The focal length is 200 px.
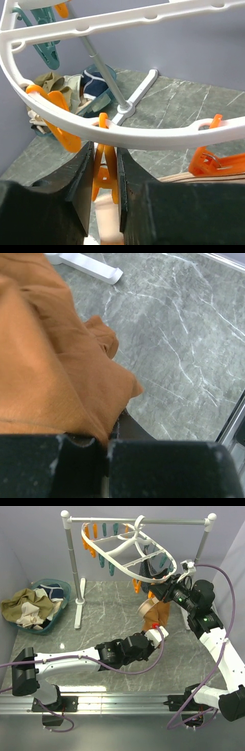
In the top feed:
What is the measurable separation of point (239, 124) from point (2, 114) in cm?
81.0

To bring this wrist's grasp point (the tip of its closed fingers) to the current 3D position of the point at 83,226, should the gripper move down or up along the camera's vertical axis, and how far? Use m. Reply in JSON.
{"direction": "down", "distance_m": 0.025}

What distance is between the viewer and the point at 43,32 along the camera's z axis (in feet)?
0.538

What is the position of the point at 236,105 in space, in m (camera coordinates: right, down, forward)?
(0.307, -0.045, 0.554)

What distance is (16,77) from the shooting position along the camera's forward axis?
0.134 meters

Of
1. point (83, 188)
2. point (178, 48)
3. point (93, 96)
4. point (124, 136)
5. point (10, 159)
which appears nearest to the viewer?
point (83, 188)

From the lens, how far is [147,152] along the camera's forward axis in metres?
0.577

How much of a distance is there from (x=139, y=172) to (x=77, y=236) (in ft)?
0.114

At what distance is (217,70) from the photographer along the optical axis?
1.897ft

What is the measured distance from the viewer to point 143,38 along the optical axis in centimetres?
66.1

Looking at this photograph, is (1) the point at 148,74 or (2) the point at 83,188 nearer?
(2) the point at 83,188

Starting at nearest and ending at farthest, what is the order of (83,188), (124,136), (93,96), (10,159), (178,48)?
(83,188)
(124,136)
(178,48)
(93,96)
(10,159)

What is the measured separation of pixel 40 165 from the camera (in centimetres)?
72.6

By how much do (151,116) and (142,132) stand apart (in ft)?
1.813

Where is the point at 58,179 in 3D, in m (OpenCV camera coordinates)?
(-0.025, 0.022, 0.077)

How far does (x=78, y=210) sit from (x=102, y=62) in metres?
0.503

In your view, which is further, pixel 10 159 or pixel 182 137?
pixel 10 159

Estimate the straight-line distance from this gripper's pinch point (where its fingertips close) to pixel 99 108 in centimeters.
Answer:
57.7

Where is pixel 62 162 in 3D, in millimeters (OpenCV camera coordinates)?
(-209, 139, 687)

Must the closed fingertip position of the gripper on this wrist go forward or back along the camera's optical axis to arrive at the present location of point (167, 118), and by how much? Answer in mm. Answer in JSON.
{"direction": "forward", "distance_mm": 472}

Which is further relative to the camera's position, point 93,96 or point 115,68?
point 115,68

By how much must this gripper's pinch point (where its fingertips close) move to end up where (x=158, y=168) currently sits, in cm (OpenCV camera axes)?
(10.6, 10.3, 38.9)

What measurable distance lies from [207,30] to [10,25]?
47.8cm

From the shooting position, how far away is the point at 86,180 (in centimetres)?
8.7

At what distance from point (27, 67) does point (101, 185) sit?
76.3cm

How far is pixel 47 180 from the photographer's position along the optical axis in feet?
0.246

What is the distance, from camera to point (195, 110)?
0.598m
